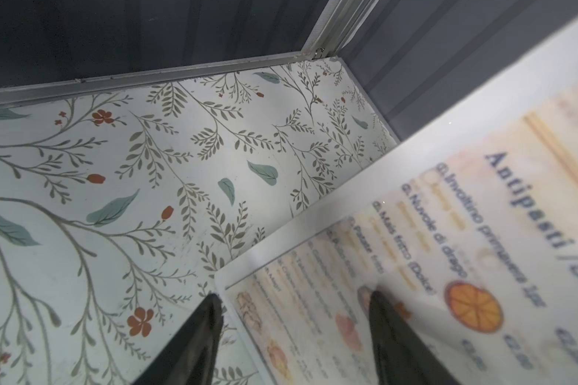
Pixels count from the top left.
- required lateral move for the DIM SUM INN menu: right
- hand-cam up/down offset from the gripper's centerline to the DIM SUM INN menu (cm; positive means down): -4
